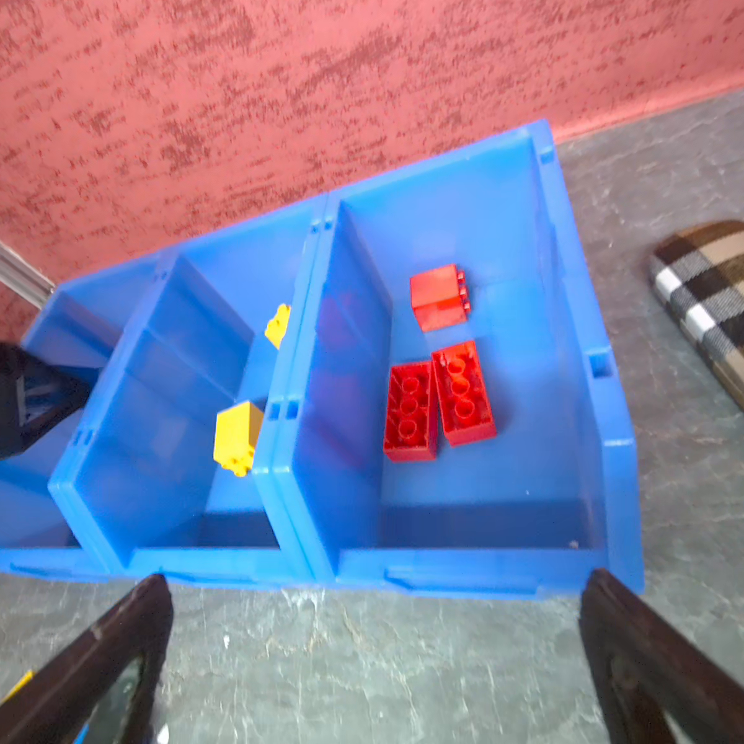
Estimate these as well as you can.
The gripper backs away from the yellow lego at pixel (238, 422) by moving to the right.
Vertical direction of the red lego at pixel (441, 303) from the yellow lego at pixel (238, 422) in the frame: up
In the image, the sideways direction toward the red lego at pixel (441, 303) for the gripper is right.
